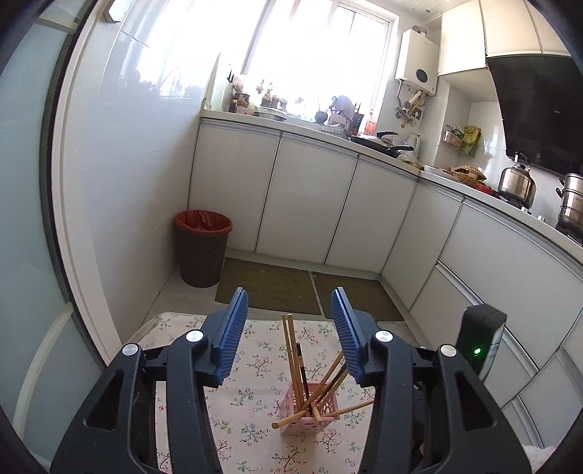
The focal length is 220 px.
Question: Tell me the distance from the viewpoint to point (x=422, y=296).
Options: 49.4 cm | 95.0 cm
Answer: 95.0 cm

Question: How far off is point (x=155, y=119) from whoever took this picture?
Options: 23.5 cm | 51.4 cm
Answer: 51.4 cm

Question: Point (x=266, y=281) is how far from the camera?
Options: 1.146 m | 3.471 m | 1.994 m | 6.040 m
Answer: 1.146 m

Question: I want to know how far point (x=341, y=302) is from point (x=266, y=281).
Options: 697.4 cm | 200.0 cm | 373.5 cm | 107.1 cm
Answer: 107.1 cm

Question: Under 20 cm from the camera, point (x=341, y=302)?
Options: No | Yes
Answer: Yes

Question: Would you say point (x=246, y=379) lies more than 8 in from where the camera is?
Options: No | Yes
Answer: Yes

